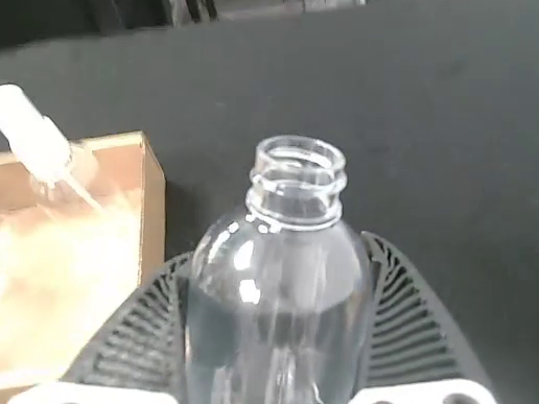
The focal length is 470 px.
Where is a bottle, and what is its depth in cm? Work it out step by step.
Pixel: (278, 305)
Endpoints: (189, 281), (370, 285)
Span in the image = √((370 - 189)² + (285 - 281)²) = 181 px
Real span ≈ 4.3 cm
Distance = focal length · real span / span in the image = 470 · 4.3 / 181 = 11.2 cm
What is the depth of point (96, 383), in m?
0.082
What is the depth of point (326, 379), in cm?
10.9
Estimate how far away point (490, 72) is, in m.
0.359
